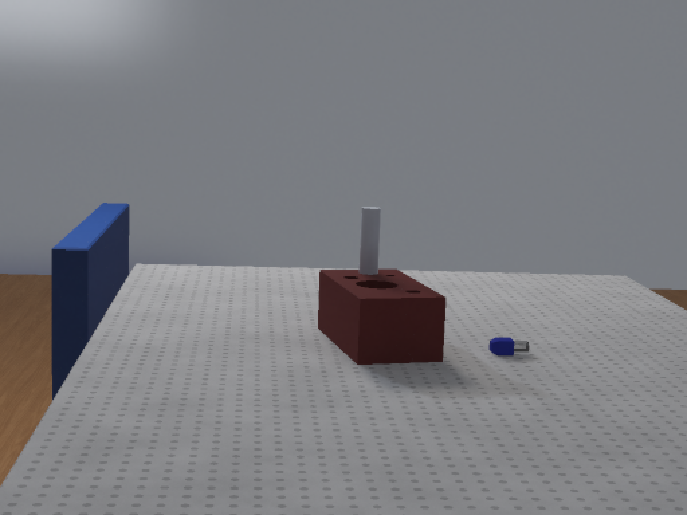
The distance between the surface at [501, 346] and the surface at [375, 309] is 13.6 centimetres.
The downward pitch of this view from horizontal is 10°.
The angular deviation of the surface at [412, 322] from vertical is 0°.
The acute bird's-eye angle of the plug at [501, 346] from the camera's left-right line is 5°.
